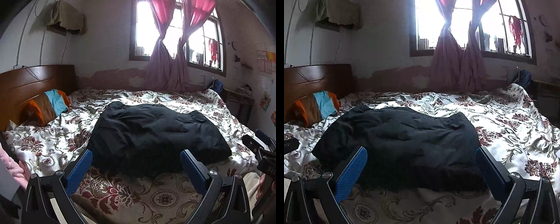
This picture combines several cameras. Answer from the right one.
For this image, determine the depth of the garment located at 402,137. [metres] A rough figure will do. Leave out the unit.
0.33
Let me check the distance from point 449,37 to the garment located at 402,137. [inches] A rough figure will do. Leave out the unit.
55
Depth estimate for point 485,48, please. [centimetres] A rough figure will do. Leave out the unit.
133
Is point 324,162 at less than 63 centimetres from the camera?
yes
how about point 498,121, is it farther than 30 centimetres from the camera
yes
